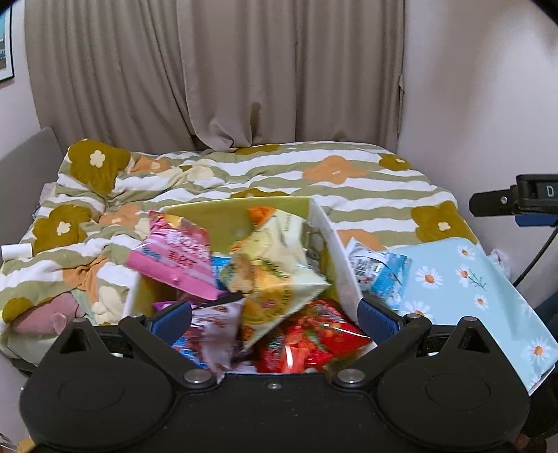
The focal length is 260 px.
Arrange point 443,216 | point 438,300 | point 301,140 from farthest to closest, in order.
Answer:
point 301,140
point 443,216
point 438,300

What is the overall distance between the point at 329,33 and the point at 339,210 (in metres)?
1.017

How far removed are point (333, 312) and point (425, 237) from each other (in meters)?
0.693

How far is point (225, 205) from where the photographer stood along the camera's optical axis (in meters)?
0.401

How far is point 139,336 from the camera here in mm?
78

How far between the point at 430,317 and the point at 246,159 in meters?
1.023

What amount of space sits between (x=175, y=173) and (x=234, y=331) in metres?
0.959

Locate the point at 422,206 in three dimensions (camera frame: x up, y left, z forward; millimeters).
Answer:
(143, -586, 900)

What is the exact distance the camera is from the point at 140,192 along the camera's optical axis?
3.182 feet

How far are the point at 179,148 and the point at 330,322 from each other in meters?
1.418

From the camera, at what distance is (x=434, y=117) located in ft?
3.481

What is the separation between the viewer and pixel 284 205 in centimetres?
41.3

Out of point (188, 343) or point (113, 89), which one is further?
point (113, 89)

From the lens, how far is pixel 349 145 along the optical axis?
52.22 inches

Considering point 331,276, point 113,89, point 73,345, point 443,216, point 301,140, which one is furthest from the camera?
point 301,140

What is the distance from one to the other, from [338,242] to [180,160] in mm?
1168

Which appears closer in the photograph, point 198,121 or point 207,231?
point 207,231

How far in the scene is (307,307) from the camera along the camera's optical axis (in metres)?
0.261

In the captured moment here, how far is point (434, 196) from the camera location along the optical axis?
92.8 centimetres

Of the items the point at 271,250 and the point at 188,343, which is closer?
the point at 188,343

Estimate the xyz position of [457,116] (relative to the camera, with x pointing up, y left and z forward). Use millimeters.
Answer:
(600, -872, 899)

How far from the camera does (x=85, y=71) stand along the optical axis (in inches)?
34.55

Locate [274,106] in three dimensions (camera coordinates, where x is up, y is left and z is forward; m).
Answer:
(0.731, 0.001, 1.257)
